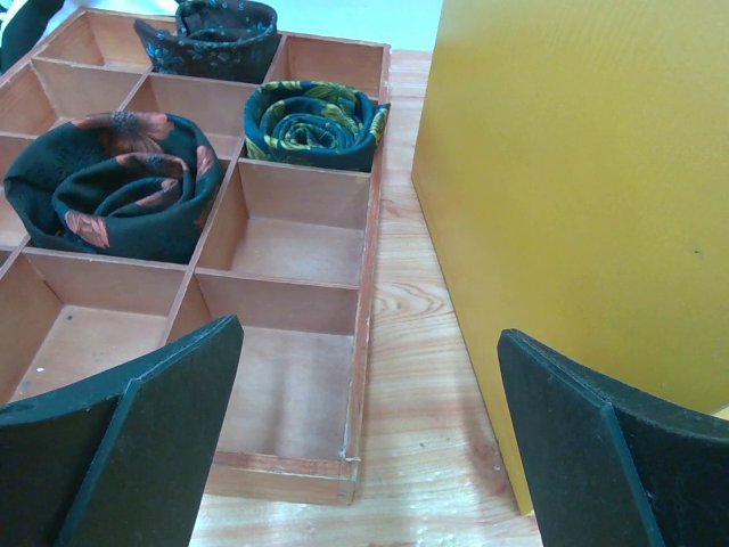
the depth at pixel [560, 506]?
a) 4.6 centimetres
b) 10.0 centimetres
b
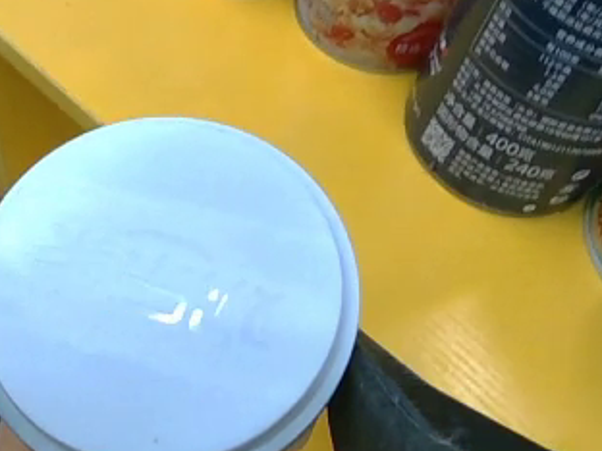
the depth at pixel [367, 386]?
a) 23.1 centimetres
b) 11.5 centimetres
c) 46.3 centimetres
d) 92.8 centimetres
b
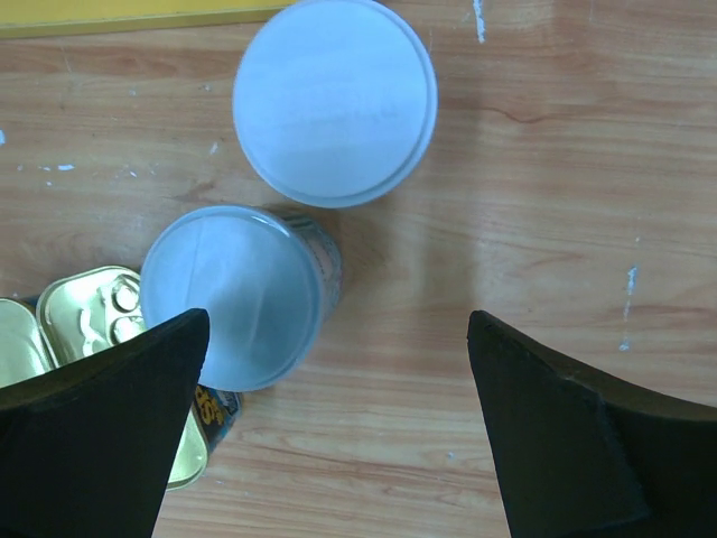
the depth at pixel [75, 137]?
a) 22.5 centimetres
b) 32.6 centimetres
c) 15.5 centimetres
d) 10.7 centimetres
a
